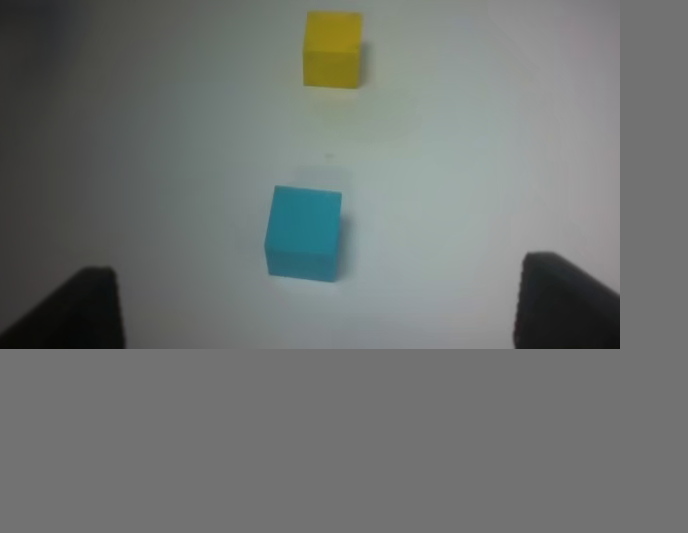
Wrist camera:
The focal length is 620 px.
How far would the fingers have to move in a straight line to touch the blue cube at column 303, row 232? Estimated at 22.3 cm.
